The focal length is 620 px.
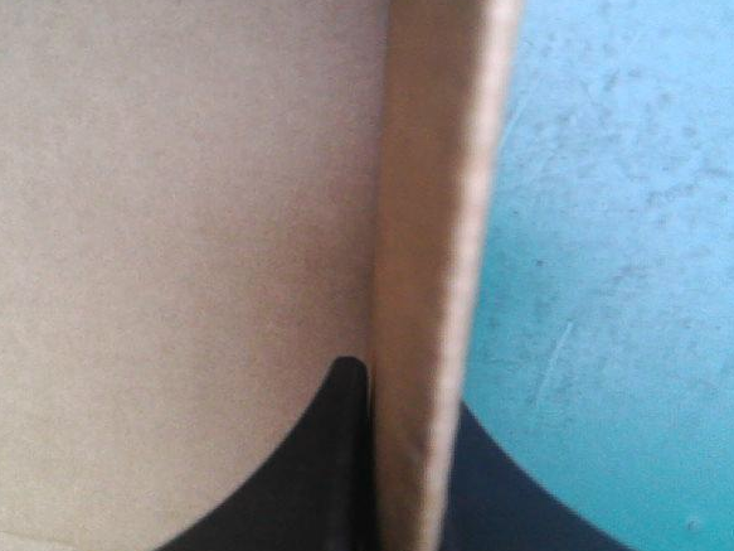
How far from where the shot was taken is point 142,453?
0.179m

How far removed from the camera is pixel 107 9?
14.9 cm

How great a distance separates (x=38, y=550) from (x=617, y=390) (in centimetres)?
17.3

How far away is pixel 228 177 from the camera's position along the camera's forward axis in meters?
0.157

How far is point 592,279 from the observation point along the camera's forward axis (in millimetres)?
162

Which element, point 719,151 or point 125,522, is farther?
point 125,522

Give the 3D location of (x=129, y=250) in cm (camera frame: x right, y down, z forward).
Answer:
(-6.2, -0.7, 16.3)

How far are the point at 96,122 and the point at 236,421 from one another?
0.283 feet

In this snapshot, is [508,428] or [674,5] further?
[508,428]

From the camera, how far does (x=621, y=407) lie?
17.0cm

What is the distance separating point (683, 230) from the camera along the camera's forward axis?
0.157 m

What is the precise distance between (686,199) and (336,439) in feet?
0.377

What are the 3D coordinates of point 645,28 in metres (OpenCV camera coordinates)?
(0.066, -0.059, 0.146)

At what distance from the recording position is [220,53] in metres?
0.149

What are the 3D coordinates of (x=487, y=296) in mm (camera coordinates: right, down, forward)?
(32, 6, 166)

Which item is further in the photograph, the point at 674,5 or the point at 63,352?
the point at 63,352

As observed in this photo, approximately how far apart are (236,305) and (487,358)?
0.069 metres

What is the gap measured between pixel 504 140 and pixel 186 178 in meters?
0.081

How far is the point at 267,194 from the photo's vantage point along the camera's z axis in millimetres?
157

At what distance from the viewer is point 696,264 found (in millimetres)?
159

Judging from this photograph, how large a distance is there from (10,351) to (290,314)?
3.04 inches
